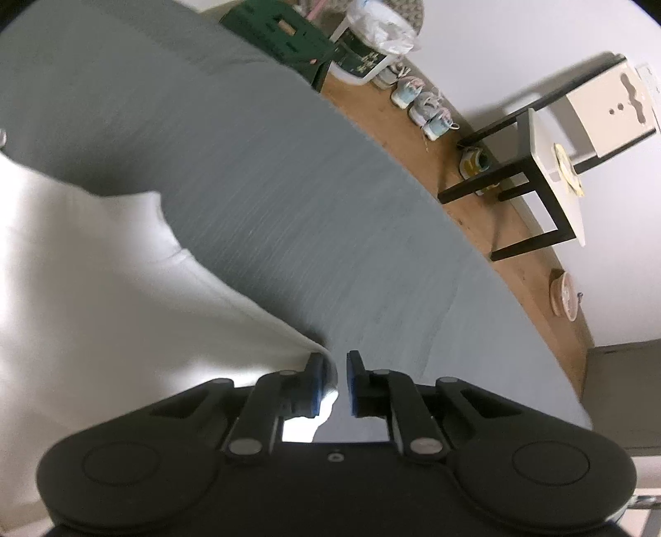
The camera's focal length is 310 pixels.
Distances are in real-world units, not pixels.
Query: how far away is the point at (x=131, y=201) from the point at (x=395, y=288)
Result: 199 millimeters
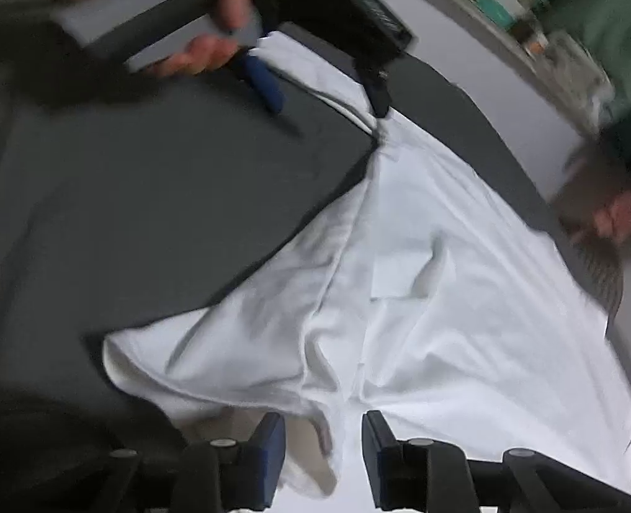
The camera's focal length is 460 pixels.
Query: how far away is the point at (x=563, y=280) from the point at (x=292, y=87)
Result: 417 millimeters
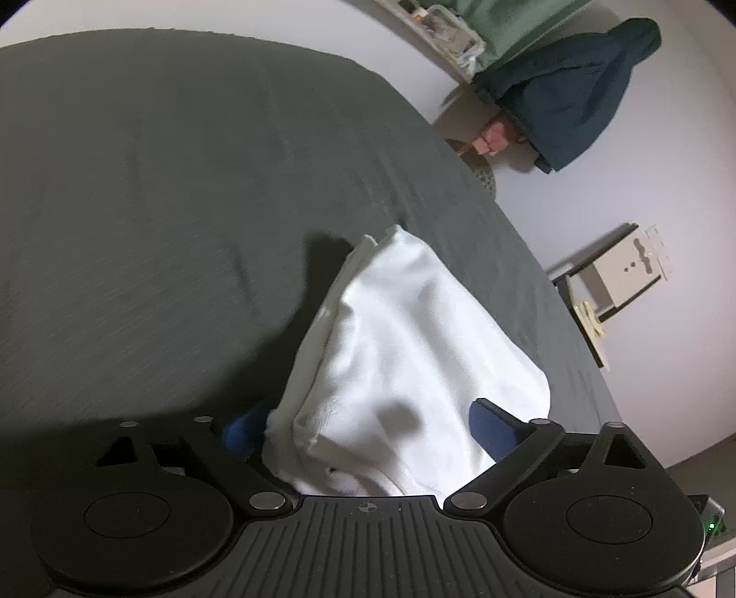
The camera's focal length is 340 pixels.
Query: how far away is the point at (x=147, y=334) from the point at (x=526, y=448)
Result: 163 millimeters
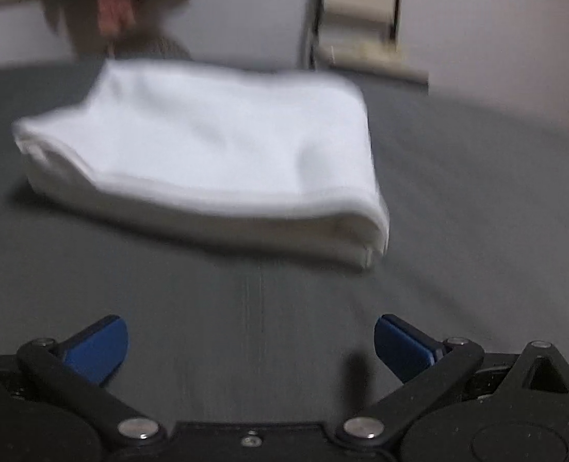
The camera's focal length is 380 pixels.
Query: how far away is the point at (x=433, y=19) from the point at (x=310, y=386)
Result: 1874 millimeters
